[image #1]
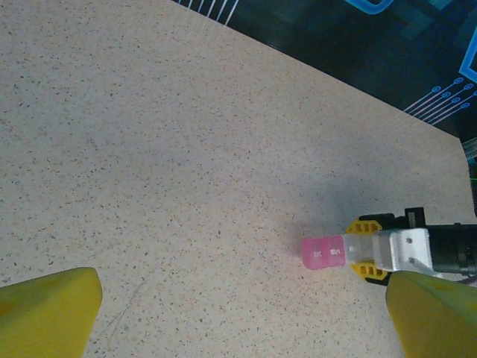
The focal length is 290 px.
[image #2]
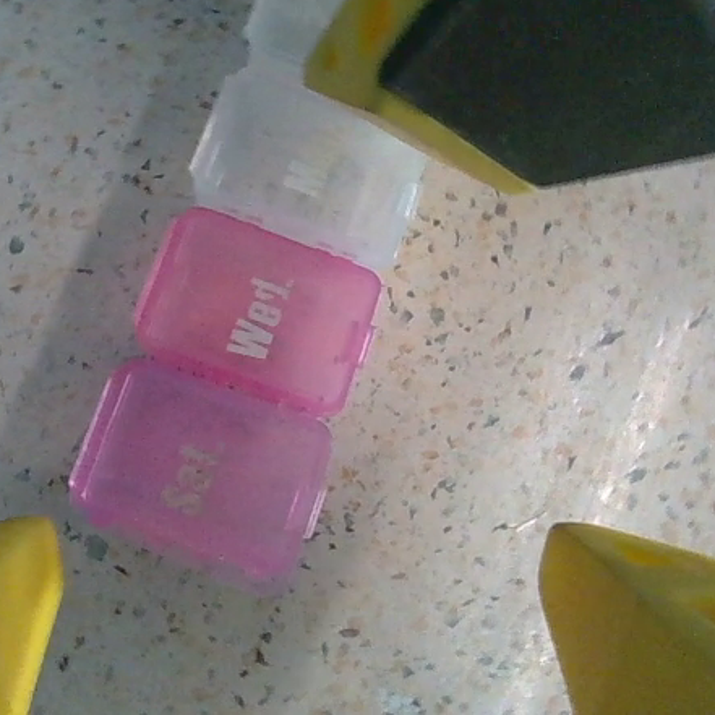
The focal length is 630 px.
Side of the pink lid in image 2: left.
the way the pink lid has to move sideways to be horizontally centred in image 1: left.
